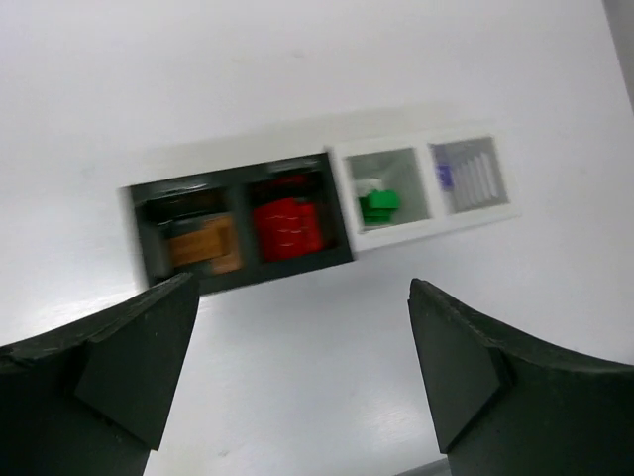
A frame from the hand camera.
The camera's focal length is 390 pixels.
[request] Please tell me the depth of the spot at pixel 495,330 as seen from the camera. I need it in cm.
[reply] 9.1 cm from the camera.
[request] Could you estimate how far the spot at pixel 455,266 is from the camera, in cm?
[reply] 52.0 cm or so.
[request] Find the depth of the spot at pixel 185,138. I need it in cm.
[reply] About 46.9 cm from the camera.
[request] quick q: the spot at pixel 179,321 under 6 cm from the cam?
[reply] No
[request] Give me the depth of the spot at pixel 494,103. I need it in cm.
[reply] 56.2 cm or so.
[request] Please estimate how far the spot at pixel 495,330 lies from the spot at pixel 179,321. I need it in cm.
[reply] Just about 9.8 cm.
